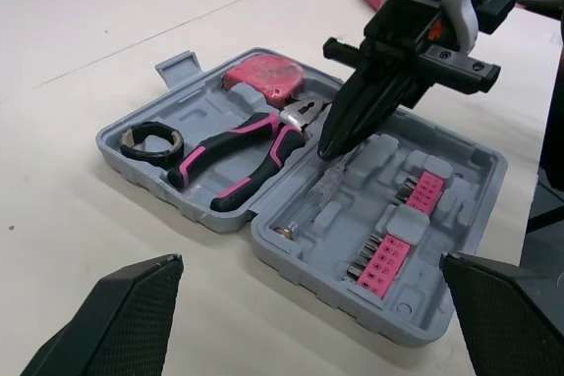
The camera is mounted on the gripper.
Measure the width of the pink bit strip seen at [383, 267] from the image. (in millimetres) ~16 mm.
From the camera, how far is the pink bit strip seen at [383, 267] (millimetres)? ~221 mm.
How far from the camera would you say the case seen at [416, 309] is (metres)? ~0.215 m.
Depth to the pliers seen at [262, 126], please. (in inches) ~11.3 in.
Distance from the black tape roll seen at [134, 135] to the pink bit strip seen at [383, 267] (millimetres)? ~194 mm.
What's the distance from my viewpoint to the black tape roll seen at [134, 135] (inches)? ~10.8 in.
